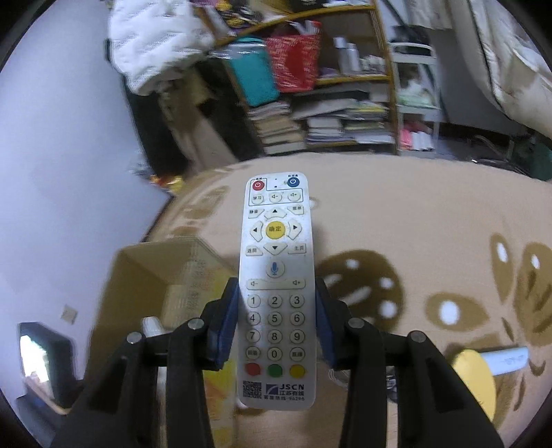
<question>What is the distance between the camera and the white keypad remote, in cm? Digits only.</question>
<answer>10.9</answer>
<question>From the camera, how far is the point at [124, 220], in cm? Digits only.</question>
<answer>94.4</answer>
